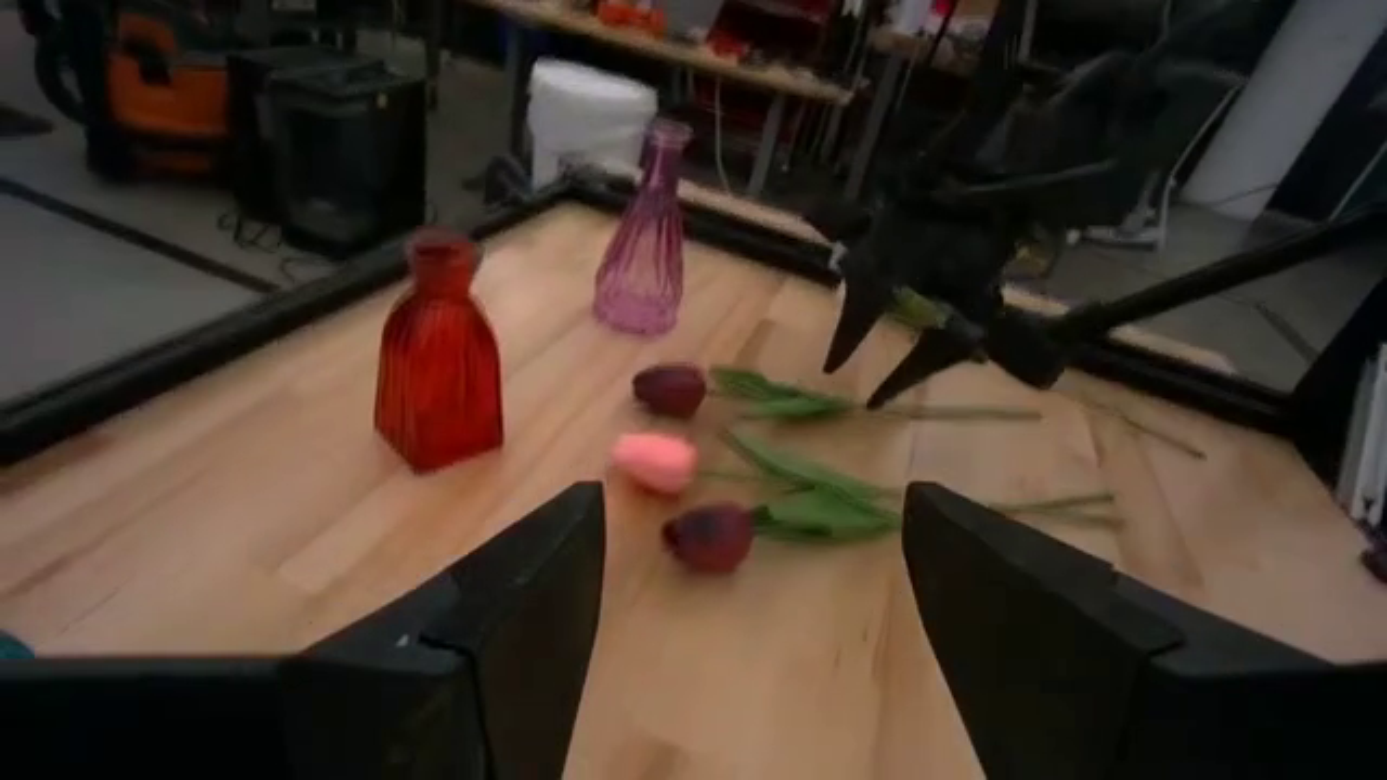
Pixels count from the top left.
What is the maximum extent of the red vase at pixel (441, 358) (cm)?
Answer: At full length, the red vase at pixel (441, 358) measures close to 11.9 centimetres.
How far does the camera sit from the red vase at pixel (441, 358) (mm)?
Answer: Measured from the camera, the red vase at pixel (441, 358) is 332 millimetres away.
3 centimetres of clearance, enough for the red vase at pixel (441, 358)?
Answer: No
